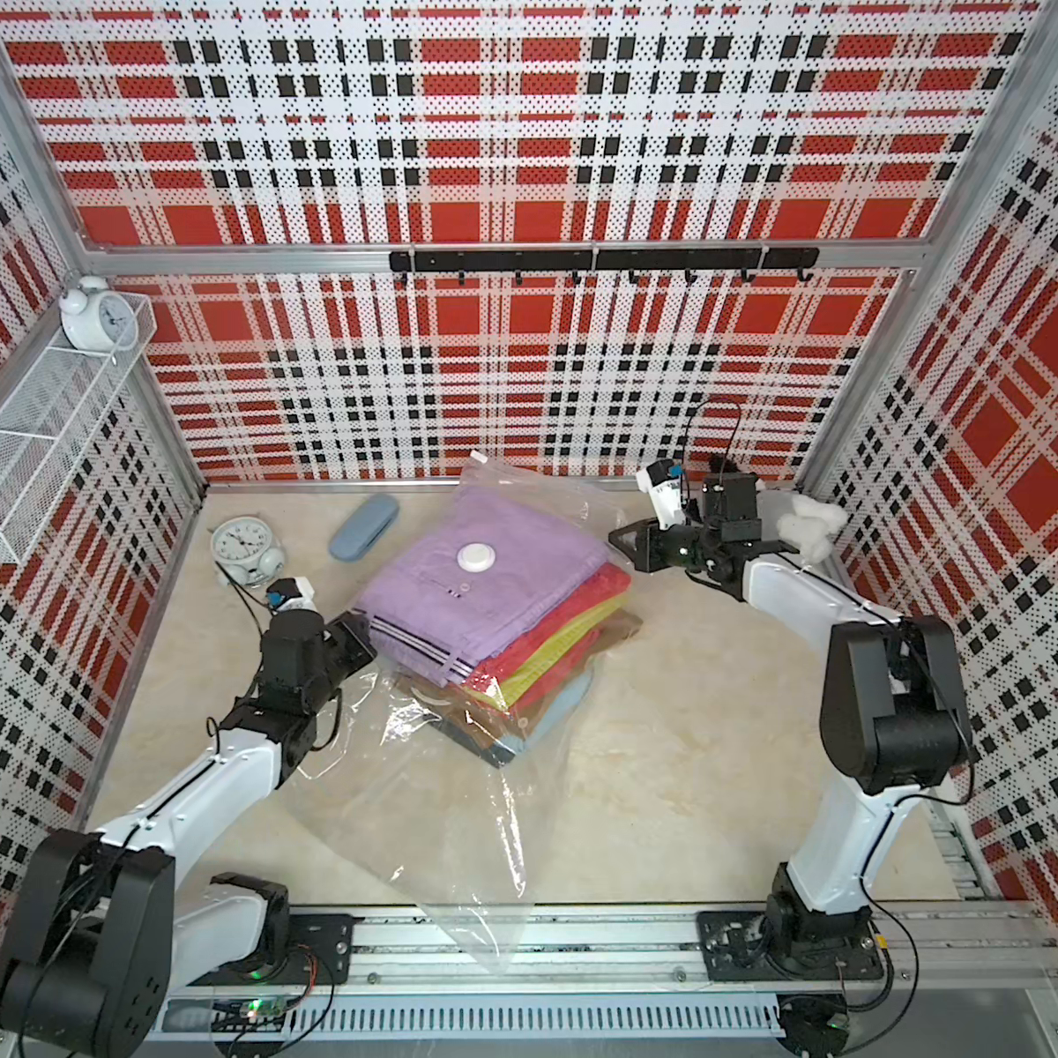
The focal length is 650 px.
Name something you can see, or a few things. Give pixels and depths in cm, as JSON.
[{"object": "white alarm clock", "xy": [100, 319], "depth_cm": 81.7}]
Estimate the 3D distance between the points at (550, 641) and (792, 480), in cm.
71.3
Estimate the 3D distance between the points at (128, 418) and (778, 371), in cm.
109.4
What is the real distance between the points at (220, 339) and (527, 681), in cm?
72.7
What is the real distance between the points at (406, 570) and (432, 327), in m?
0.405
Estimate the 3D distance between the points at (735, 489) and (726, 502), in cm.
1.8
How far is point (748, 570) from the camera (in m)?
0.702
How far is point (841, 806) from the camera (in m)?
0.576
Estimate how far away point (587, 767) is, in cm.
89.5
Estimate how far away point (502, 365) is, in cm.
109.8
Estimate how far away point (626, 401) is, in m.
1.165
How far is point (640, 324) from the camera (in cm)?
103.8
